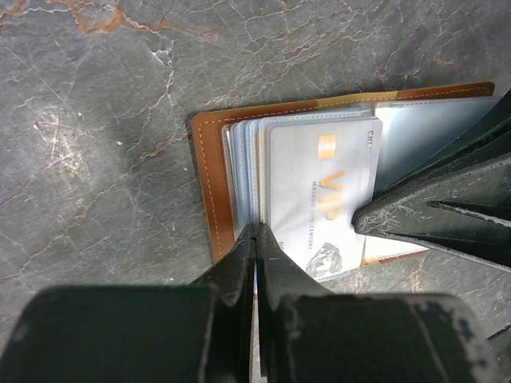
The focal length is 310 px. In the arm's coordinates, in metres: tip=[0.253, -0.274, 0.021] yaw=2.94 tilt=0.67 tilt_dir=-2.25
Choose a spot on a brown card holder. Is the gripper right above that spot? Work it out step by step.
Brown card holder: pixel (209, 183)
Going straight down, the gripper lands at: (247, 223)
Offset right in the image ≈ -0.020 m
Offset up in the image ≈ 0.024 m
Image right, in the arm's axes = (cos(yaw), sin(yaw)) = (cos(2.94), sin(2.94)) = (-0.980, 0.200)
Image up, in the arm's axes = (-sin(yaw), cos(yaw)) = (-0.200, -0.980)
Move = offset right × image right + offset up × image up = -0.020 × (-0.980, 0.200) + 0.024 × (-0.200, -0.980) = (0.015, -0.028) m
New position = tip + move = (0.253, -0.274) + (0.015, -0.028) = (0.268, -0.302) m
Distance to move = √(0.015² + (-0.028)²) = 0.032 m
Lined up (within 0.02 m)? 0.032 ≥ 0.02, so no
